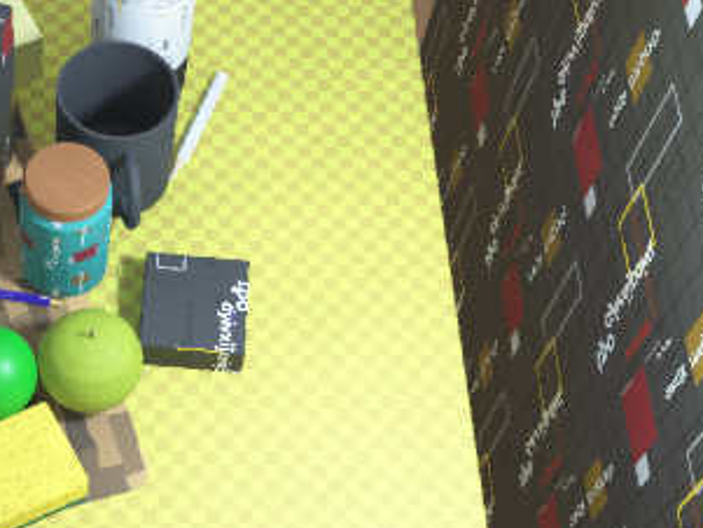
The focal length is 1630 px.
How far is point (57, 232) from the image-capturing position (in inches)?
42.66

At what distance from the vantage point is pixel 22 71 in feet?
4.070

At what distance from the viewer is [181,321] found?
1136 millimetres

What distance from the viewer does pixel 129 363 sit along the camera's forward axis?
1084mm

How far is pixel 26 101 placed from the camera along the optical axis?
4.097 ft

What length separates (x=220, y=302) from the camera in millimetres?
1149

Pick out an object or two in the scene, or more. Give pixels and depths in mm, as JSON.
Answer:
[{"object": "jar", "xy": [64, 218], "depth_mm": 1074}]
